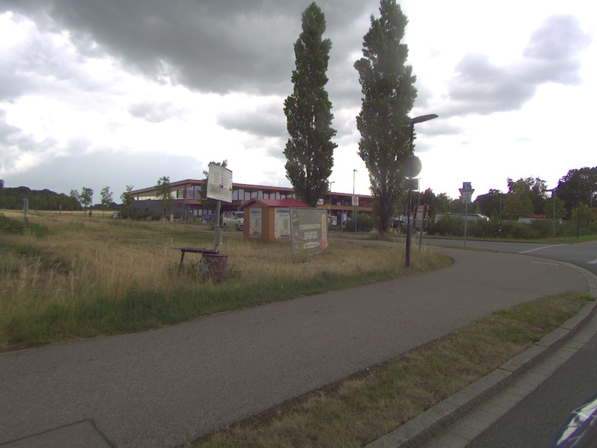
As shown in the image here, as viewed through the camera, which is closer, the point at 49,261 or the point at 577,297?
the point at 577,297

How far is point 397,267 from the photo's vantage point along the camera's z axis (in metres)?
10.6

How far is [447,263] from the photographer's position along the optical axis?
12550 mm

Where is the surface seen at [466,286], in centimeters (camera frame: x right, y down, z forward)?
(358, 127, 867)

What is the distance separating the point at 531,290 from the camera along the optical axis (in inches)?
326

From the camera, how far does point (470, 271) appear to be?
11.1 m

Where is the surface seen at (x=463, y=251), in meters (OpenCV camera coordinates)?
(6.92, 1.10, 17.06)

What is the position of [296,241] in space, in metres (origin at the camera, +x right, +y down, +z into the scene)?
(-0.10, 0.58, 13.95)

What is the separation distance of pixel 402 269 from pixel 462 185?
1149 cm

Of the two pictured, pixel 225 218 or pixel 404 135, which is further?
pixel 225 218

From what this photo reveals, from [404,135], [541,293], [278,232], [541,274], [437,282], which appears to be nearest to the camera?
[541,293]

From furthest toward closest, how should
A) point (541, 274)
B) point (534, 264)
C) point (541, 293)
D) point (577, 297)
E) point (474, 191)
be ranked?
point (474, 191), point (534, 264), point (541, 274), point (541, 293), point (577, 297)

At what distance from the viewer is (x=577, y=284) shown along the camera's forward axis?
9.41 meters

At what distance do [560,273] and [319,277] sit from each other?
23.2 ft

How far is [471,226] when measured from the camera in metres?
34.1

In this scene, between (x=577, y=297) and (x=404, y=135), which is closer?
(x=577, y=297)

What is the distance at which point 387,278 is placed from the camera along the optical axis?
9.52 metres

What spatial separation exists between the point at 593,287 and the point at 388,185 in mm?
15916

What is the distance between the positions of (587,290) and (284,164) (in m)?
24.4

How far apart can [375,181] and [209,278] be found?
19066 mm

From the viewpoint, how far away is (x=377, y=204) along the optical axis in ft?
82.4

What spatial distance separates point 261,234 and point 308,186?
8.77m

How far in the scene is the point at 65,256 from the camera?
1326 centimetres
